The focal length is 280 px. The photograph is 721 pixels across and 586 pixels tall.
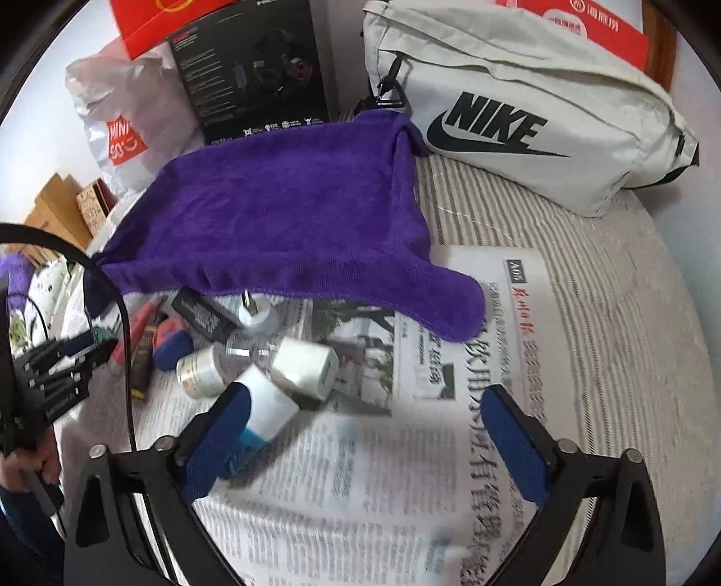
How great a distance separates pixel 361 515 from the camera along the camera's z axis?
11.2 cm

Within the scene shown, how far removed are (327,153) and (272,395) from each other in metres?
0.26

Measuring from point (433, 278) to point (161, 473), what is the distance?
0.485 feet

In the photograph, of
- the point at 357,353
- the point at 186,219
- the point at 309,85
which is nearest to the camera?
the point at 357,353

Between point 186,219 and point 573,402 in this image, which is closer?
point 573,402

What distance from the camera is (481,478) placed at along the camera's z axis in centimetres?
11.8

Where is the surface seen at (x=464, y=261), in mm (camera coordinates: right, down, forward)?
(72, -33, 191)

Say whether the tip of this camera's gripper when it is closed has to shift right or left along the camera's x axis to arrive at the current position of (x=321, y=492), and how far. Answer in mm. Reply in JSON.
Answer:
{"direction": "left", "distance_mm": 25}

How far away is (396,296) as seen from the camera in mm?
164

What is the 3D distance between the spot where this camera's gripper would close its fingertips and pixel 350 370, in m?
0.04

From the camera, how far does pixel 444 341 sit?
16.5 centimetres

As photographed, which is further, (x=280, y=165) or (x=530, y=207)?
(x=280, y=165)

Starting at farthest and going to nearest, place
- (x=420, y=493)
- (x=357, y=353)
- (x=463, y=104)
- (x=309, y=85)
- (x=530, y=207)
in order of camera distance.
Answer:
(x=309, y=85) > (x=530, y=207) > (x=463, y=104) > (x=357, y=353) > (x=420, y=493)

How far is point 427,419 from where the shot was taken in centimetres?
14.2

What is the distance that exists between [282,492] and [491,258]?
0.677 ft

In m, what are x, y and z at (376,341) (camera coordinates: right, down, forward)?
(0.007, 0.022, 0.170)

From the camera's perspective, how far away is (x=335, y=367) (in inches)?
6.27

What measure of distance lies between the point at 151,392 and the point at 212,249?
5.40 inches

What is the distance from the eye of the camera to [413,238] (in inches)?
6.32

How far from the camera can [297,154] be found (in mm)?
282

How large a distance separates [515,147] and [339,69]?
31.1cm

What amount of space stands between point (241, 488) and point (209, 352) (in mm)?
84

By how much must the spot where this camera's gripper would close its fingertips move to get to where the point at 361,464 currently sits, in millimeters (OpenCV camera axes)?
(-4, 49, 2)

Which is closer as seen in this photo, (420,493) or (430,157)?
(420,493)

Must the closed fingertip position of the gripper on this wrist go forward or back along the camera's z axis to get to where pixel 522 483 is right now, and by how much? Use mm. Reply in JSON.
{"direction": "back", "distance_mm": 64}

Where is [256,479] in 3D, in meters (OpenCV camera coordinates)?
(-0.063, 0.100, 0.128)

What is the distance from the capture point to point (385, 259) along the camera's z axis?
15.3cm
